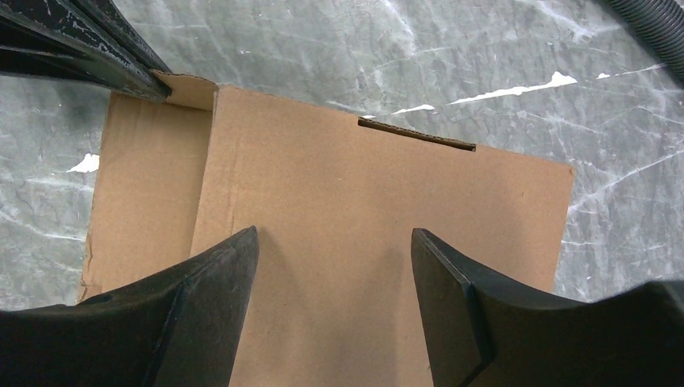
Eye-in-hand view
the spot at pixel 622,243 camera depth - 10.5 in
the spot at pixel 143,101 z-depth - 7.4 in
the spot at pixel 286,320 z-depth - 6.2 in
